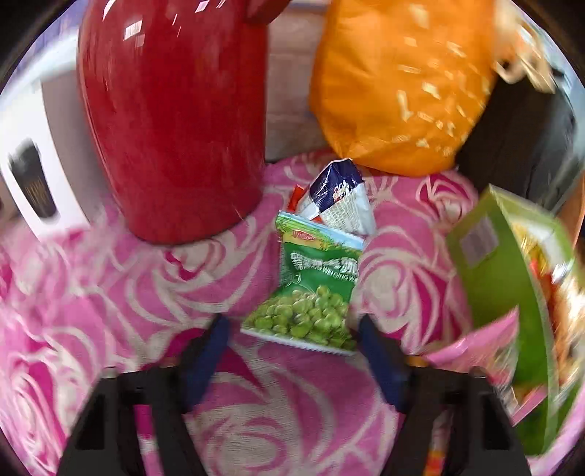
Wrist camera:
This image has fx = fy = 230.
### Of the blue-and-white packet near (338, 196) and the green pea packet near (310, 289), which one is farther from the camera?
the blue-and-white packet

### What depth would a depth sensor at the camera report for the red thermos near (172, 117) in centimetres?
9.0cm

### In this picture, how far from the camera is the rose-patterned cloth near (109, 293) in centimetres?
10.8cm

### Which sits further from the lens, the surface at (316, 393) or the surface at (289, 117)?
the surface at (289, 117)

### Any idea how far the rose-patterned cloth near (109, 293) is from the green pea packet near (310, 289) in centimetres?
12.7cm

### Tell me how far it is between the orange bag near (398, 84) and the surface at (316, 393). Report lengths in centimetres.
19.5cm

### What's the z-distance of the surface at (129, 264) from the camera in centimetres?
12.3cm

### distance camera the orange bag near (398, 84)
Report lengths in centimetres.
10.6cm

